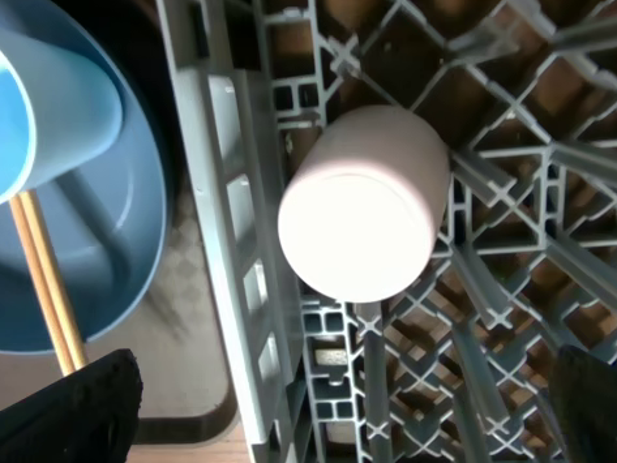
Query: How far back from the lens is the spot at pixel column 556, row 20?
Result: It's roughly 200mm from the lens.
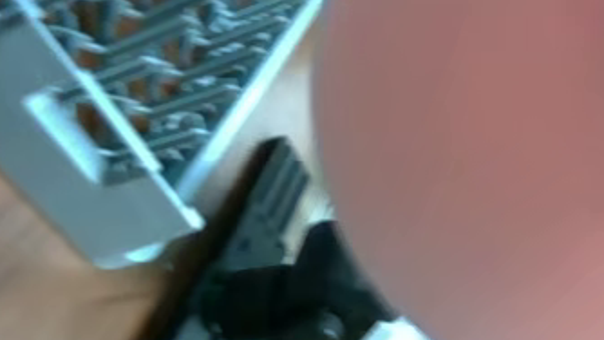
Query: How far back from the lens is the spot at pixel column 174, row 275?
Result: It's roughly 472mm from the lens.
